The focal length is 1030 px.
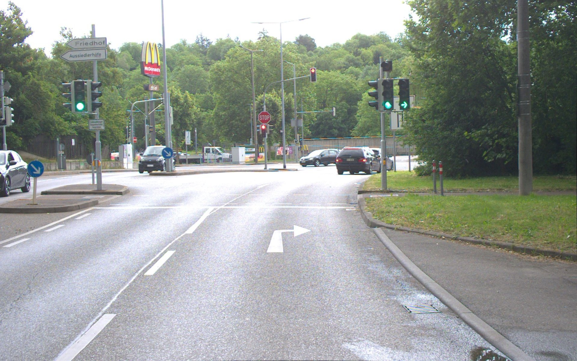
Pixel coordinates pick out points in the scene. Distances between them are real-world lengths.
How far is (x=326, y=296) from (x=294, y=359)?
3.28 metres

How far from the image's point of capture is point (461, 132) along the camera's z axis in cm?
3920

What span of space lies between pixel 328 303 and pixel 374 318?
1022 mm

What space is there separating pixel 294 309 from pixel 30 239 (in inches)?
337

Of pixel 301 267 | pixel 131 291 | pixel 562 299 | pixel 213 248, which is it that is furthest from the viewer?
pixel 213 248

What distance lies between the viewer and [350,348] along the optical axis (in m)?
8.55

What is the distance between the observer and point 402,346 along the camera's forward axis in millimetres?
8627

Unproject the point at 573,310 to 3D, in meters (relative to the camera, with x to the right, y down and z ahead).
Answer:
(2.77, 1.28, 9.94)

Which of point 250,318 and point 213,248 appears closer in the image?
point 250,318

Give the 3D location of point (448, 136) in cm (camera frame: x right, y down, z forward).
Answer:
(601, -150, 3828)

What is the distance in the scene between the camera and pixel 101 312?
1017 cm

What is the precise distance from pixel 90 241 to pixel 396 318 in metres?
8.86

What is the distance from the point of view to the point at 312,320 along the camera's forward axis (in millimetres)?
9853

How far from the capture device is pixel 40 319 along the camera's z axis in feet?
31.6

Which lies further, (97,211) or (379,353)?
(97,211)

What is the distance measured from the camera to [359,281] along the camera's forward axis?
12.6 meters

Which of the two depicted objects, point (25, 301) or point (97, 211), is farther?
point (97, 211)

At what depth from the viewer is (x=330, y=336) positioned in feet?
29.3

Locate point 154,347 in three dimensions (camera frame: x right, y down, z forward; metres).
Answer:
(-1.08, 1.38, 8.43)

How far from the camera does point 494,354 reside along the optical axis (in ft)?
26.7

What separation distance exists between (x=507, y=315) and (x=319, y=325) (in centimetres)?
182

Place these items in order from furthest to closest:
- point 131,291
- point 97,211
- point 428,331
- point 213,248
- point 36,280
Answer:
point 97,211, point 213,248, point 36,280, point 131,291, point 428,331

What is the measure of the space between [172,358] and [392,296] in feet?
12.9
